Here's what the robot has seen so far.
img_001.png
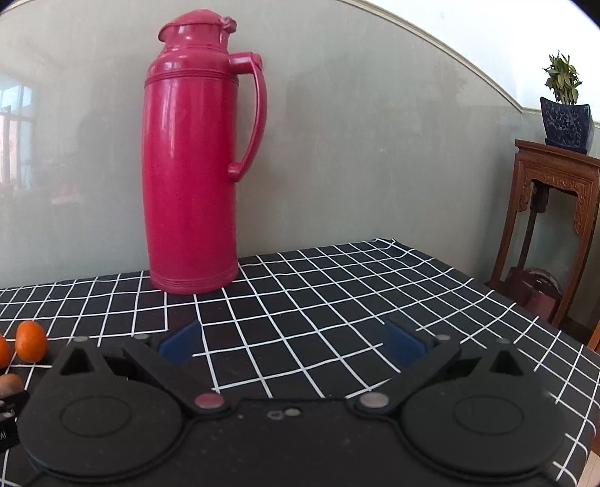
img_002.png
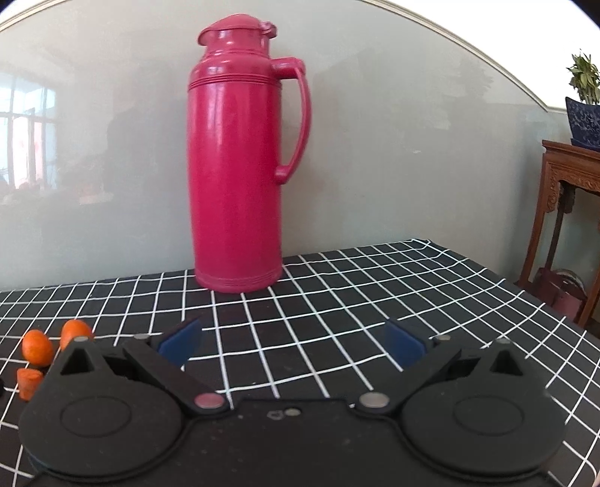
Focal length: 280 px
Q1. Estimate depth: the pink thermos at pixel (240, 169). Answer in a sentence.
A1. It's roughly 32.5 cm from the lens.

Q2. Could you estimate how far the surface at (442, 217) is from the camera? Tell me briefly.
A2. Maybe 62.6 cm.

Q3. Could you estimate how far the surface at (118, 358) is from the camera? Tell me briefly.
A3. 7.1 cm or so.

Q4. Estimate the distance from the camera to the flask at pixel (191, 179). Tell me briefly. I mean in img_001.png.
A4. Somewhere near 31.0 cm.

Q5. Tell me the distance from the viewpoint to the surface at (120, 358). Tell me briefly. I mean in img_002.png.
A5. Roughly 7.1 cm from the viewpoint.

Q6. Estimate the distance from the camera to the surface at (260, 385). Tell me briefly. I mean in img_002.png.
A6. 21.8 cm.

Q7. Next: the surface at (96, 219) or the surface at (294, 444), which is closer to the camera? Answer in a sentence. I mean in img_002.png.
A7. The surface at (294, 444) is closest.

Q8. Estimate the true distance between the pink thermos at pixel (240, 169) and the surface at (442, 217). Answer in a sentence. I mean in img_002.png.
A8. The distance is about 53.3 cm.

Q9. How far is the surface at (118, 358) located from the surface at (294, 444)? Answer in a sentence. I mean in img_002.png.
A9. They're about 6.1 cm apart.

